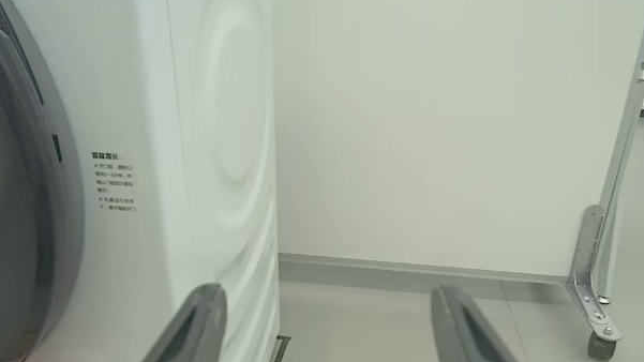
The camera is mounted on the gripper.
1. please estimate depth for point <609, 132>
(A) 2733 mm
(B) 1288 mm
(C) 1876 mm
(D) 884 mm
D
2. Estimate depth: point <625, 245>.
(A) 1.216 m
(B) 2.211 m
A
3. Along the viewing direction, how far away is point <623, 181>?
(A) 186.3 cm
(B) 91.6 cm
B
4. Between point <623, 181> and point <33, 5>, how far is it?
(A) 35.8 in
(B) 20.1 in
A
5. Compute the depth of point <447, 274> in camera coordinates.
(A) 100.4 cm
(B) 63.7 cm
A
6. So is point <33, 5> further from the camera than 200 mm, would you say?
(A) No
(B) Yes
B
